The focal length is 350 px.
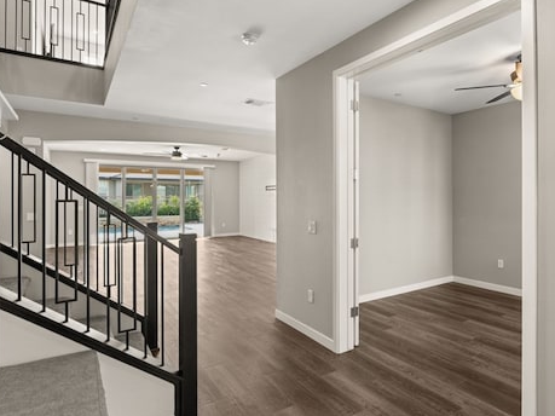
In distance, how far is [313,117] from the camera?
3323 millimetres

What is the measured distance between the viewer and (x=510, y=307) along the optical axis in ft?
13.1

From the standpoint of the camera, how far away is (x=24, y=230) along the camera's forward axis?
21.4 feet

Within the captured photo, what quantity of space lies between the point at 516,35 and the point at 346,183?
1.84 metres

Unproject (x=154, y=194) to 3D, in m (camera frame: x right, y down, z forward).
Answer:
(-3.76, -0.46, 11.39)

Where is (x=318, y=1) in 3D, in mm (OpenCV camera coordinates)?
(284, -1403, 2316)

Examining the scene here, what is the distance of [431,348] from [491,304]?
171 centimetres

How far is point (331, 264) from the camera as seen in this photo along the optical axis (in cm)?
312

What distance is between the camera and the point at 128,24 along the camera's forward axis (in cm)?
282

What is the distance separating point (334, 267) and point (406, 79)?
2293mm

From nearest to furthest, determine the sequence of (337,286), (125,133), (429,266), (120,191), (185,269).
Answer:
1. (185,269)
2. (337,286)
3. (429,266)
4. (125,133)
5. (120,191)

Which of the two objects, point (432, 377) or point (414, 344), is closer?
point (432, 377)

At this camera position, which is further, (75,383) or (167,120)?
(167,120)

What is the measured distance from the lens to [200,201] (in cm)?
1197

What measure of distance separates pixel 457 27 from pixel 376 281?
338 cm

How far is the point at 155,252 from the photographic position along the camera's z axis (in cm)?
300

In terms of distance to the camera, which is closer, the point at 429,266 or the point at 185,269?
the point at 185,269

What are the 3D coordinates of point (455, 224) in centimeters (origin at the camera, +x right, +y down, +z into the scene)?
(281, 26, 530)

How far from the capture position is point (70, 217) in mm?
9966

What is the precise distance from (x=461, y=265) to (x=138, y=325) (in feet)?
14.7

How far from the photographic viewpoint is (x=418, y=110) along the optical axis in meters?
4.94

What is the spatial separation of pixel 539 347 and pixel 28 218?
7476mm

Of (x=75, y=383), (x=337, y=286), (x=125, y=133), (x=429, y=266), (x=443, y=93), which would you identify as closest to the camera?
(x=75, y=383)
